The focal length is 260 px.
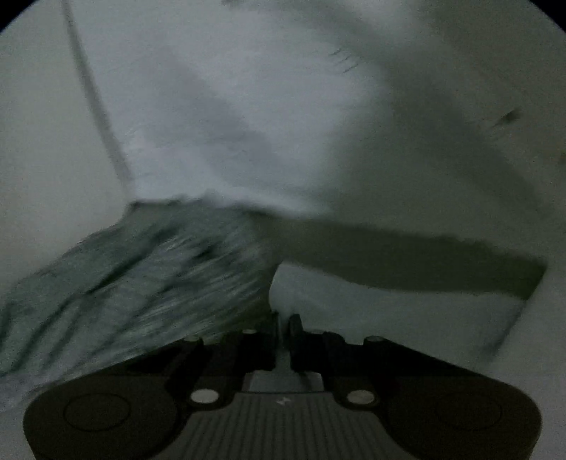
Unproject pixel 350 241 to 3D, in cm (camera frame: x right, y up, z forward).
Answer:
(7.7, 1.3, 29.0)

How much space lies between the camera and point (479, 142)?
192mm

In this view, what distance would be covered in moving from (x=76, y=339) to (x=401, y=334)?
308mm

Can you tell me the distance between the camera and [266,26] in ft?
0.66

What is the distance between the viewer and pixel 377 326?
6.26 inches

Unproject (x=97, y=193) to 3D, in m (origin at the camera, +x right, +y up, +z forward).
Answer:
(-0.354, 0.113, 0.406)

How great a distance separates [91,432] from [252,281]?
0.20m

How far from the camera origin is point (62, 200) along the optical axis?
0.39 meters

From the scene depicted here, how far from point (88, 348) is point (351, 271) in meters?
0.29

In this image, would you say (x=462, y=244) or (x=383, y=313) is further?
(x=462, y=244)

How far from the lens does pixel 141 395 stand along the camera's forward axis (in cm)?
5.4

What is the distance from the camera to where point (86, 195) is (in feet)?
1.31

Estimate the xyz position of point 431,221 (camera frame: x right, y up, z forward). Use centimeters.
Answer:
(17.5, 3.6, 27.0)

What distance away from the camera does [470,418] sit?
0.04m

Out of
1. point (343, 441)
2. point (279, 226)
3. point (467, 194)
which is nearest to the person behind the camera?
point (343, 441)

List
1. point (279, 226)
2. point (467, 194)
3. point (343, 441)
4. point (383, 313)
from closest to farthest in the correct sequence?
1. point (343, 441)
2. point (383, 313)
3. point (467, 194)
4. point (279, 226)

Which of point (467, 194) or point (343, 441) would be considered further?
point (467, 194)

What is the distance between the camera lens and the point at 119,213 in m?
0.45

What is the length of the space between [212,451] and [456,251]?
300 mm

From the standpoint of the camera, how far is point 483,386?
0.167ft

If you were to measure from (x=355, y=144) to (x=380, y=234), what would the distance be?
0.11 m

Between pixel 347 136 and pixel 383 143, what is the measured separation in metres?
0.04

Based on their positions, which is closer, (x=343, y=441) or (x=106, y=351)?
(x=343, y=441)
